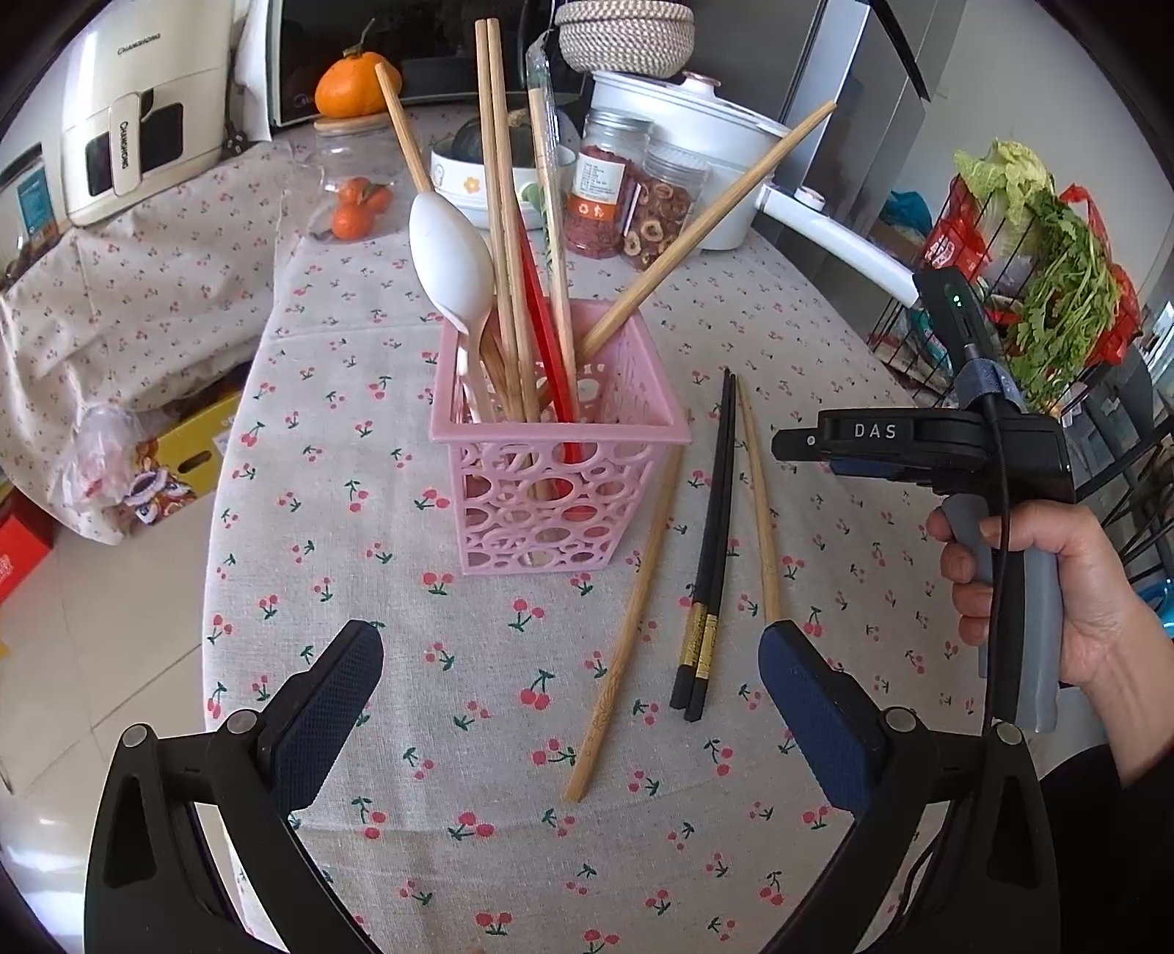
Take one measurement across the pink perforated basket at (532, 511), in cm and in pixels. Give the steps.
Physical span ≈ 7.1 cm
Edges: (448, 449), (689, 438)
Span in the image = √((689 - 448)² + (449 - 438)²) = 241 px
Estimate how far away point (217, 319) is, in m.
0.399
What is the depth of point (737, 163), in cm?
33.0
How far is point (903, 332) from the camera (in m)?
0.496
